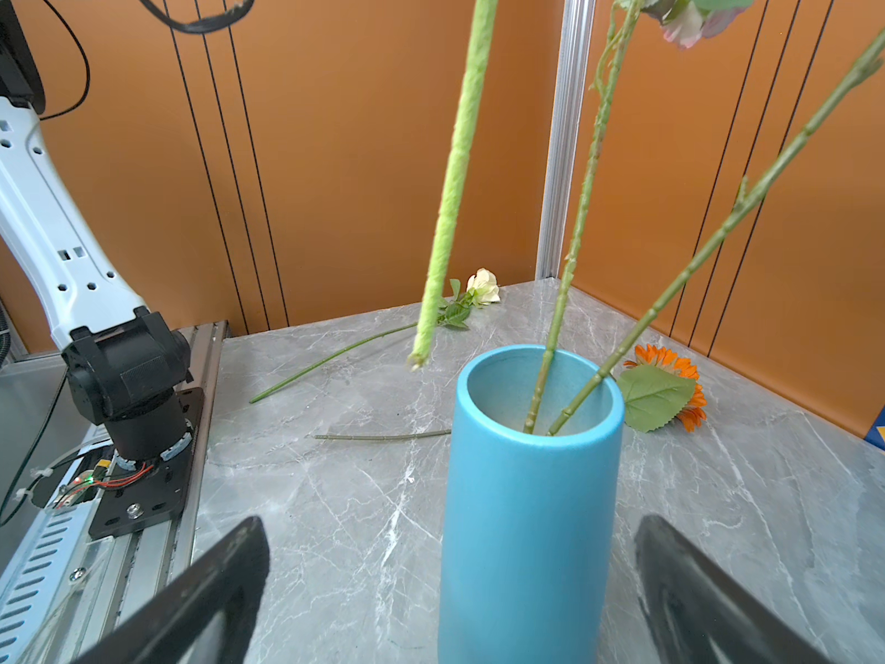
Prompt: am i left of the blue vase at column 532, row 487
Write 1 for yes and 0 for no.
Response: 1

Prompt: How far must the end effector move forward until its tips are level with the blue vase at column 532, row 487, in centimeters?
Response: 3.6

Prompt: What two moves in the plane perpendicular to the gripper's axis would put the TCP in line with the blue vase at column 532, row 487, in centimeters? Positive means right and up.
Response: (3.2, -2.7)

